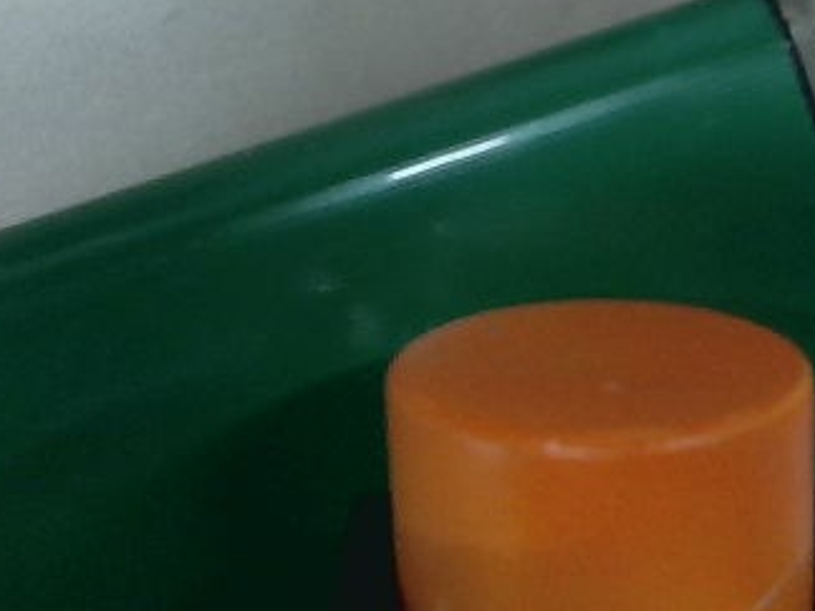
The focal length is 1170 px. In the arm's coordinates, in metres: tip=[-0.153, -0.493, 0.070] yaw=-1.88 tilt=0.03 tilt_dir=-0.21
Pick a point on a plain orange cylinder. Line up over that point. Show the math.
Plain orange cylinder: at (604, 458)
Where the gripper would land: (561, 382)
Error right in the image ≈ -0.002 m
Error up in the image ≈ 0.032 m (measured in the arm's xy plane; from this camera angle, the point appears below the landing spot)
Image right, in the arm's axes = (cos(yaw), sin(yaw)) = (cos(-1.88), sin(-1.88)) = (-0.304, -0.953)
Image up, in the arm's axes = (-sin(yaw), cos(yaw)) = (0.953, -0.304)
Move = error right * image right + error up * image up = -0.002 * (-0.304, -0.953) + 0.032 * (0.953, -0.304) = (0.031, -0.008) m
New position = tip + move = (-0.153, -0.493) + (0.031, -0.008) = (-0.122, -0.501) m
Distance to move = sqrt(0.031^2 + (-0.008)^2) = 0.032 m
Lined up before moving (within 0.02 m)? 0.032 >= 0.02, so no
